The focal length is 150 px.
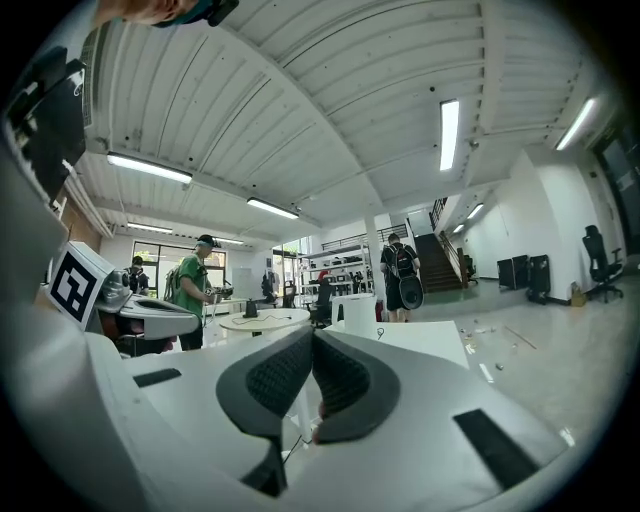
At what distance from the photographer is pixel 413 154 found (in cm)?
175.5

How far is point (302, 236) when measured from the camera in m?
4.642

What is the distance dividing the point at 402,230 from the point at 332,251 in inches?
183.54

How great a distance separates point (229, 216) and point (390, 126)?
11.672ft

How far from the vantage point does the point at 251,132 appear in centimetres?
134.4

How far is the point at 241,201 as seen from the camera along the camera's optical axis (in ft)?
8.946

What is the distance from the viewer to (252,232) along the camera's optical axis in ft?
14.070

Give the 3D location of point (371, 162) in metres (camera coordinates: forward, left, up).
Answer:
(2.014, -0.798, 1.478)

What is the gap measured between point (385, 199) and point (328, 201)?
1.304 meters

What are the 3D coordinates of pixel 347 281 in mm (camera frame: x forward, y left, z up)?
(3284, -625, -488)

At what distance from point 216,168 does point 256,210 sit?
56.37 inches

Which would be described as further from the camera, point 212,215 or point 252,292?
point 252,292

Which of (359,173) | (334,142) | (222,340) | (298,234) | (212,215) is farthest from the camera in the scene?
(298,234)

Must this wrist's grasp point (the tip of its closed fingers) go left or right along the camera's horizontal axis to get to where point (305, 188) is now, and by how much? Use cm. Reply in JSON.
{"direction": "left", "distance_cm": 24.0}

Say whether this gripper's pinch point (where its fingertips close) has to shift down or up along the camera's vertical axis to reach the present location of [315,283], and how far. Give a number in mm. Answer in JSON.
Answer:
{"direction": "down", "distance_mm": 569}

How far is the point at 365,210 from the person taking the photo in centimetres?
344.9

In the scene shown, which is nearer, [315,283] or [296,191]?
[296,191]

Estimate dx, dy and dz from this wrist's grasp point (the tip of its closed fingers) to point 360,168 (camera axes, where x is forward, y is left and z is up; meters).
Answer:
(1.826, -0.596, 1.349)

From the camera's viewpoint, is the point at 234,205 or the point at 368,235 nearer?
the point at 234,205

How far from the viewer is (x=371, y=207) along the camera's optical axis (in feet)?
11.067

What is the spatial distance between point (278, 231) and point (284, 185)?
229.7 centimetres

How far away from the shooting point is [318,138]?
155.8cm

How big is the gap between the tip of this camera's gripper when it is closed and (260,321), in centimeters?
134.6

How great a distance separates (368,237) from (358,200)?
87.0 centimetres

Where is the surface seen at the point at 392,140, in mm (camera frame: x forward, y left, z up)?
(1573, -961, 1559)

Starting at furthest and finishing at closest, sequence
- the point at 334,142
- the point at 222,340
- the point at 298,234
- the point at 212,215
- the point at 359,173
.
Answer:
the point at 298,234
the point at 212,215
the point at 222,340
the point at 359,173
the point at 334,142

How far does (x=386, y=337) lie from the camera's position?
2.232ft
